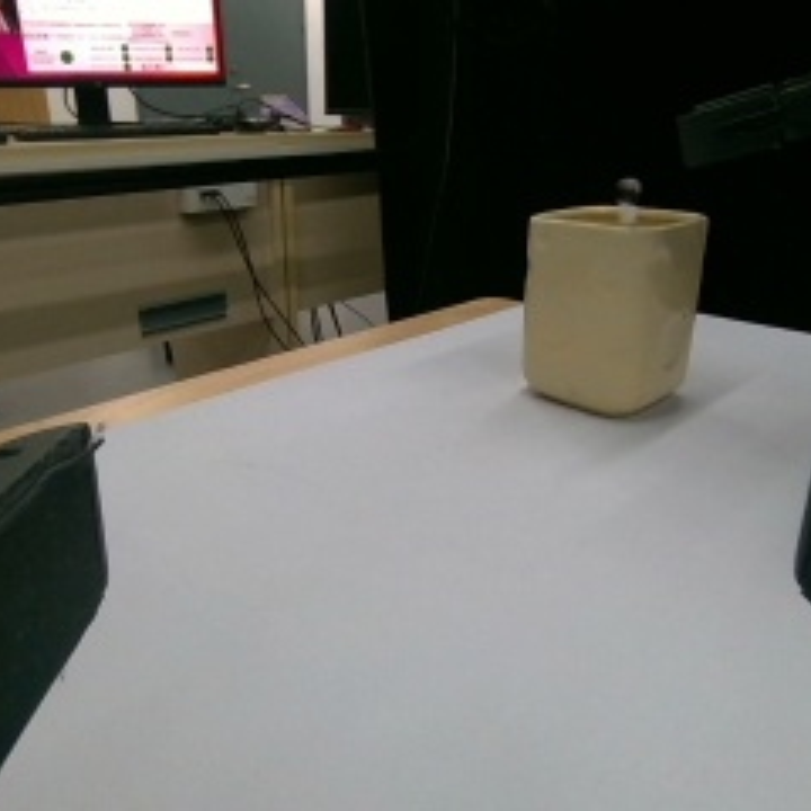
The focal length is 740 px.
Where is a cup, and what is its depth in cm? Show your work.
Position in the image: (613, 255)
Edges: (524, 304), (693, 314)
Span in pixels = sqrt((693 - 524)^2 + (314 - 304)^2) = 169 px
Actual span ≈ 9.6 cm
Distance from the camera = focal length * actual span / span in pixels = 740 * 9.6 / 169 = 42.0 cm
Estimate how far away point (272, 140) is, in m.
1.442
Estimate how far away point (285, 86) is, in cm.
307.4
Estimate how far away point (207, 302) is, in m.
1.619
